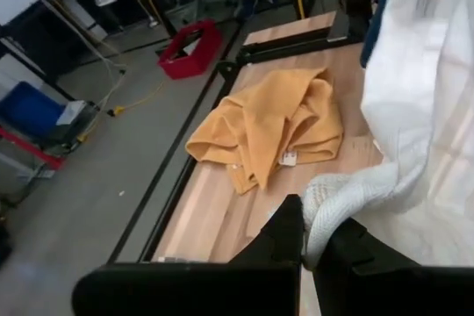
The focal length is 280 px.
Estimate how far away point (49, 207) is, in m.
2.352
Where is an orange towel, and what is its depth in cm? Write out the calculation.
Location: (276, 118)
Edge pixels: (198, 160), (333, 101)
Apparent size = √((333 − 198)² + (160 − 101)²) = 147 px
Real size ≈ 33.7 cm
Depth = focal length × real size / apparent size = 280 × 33.7 / 147 = 64.2 cm
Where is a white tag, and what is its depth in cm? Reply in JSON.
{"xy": [288, 161], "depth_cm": 56.6}
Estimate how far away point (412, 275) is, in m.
0.035
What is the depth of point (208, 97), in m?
2.369
